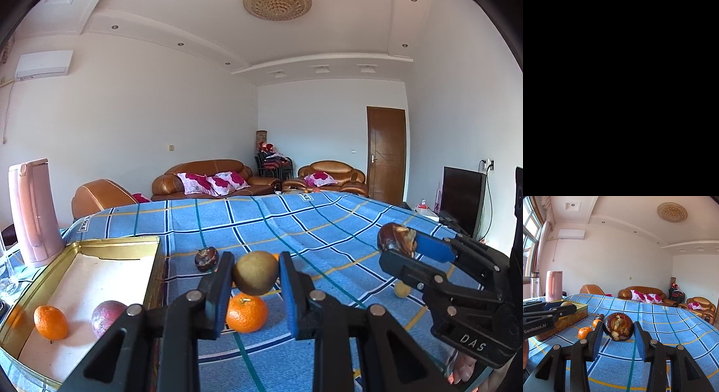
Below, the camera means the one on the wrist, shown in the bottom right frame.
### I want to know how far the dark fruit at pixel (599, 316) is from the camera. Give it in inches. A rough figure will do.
Depth: 14 in.

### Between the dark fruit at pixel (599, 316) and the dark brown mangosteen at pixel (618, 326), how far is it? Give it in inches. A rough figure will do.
It's about 11 in.

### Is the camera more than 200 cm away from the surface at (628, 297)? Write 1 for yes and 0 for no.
1

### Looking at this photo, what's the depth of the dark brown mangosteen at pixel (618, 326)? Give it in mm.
104 mm.

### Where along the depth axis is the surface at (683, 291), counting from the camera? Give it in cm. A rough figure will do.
Estimated at 355 cm.

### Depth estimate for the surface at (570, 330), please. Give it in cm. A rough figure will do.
The camera is 26 cm from the surface at (570, 330).

